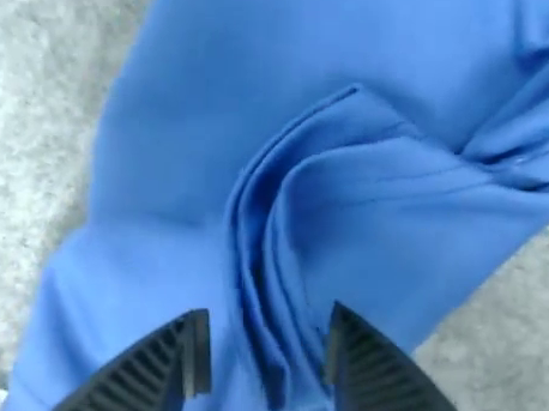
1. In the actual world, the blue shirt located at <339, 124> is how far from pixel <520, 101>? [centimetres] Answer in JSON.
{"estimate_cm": 5.0}
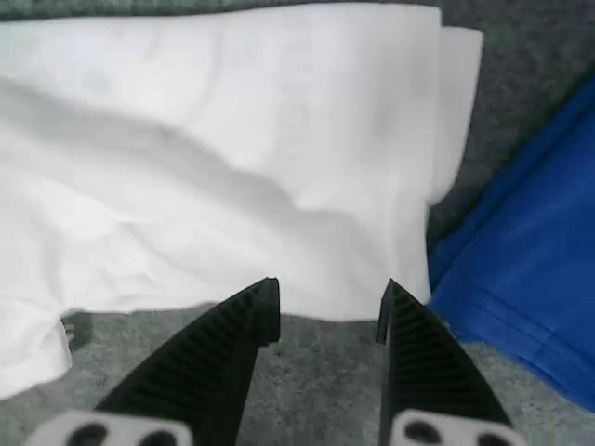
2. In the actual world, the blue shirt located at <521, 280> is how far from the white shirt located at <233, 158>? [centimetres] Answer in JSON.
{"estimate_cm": 13.8}
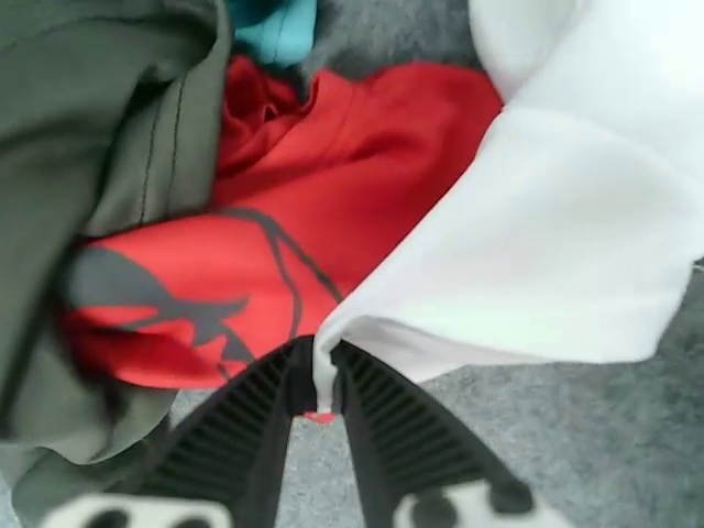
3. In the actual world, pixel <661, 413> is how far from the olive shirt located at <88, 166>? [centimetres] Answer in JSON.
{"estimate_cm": 23.9}
